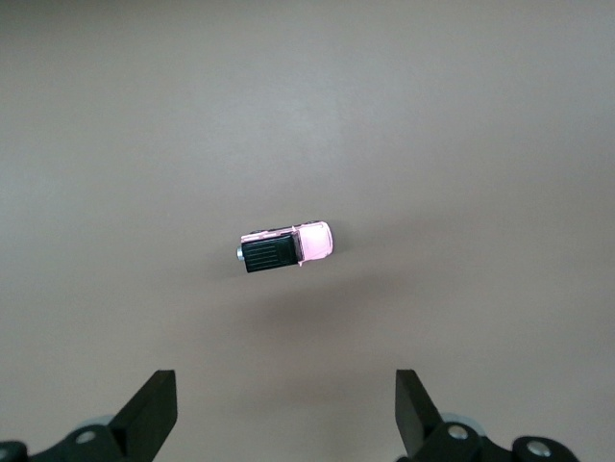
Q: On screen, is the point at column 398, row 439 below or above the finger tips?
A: below
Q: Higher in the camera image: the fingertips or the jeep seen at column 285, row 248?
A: the jeep seen at column 285, row 248
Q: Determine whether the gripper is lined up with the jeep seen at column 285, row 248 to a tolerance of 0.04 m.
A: yes
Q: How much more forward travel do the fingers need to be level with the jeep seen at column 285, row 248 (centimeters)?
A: 33.8
